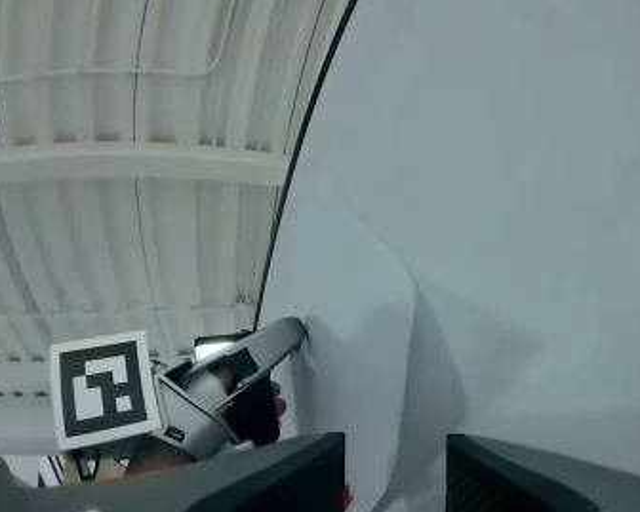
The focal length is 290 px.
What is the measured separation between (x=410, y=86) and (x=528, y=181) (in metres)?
0.101

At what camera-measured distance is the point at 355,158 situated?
19.9 centimetres

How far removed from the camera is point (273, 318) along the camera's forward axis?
370 millimetres

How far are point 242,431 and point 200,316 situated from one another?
193.8 centimetres

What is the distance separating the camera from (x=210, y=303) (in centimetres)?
191.8

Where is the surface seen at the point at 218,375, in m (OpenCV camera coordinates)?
(-0.077, 0.085, 0.201)

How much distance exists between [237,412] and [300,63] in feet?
4.758

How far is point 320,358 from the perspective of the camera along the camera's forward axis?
0.224 metres

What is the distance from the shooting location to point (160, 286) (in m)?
1.744

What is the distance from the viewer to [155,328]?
190.8 centimetres

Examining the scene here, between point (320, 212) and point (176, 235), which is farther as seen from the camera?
point (176, 235)

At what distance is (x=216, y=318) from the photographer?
6.564 feet

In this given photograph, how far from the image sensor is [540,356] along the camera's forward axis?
0.069 meters

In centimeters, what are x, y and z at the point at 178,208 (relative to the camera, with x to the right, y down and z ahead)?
(-75.0, -25.8, 152.2)

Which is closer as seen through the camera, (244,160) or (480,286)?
(480,286)

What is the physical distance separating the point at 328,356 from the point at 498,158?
17.4 centimetres

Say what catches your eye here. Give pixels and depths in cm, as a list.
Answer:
- paper [360, 330]: 17.0 cm

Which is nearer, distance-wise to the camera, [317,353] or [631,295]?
[631,295]
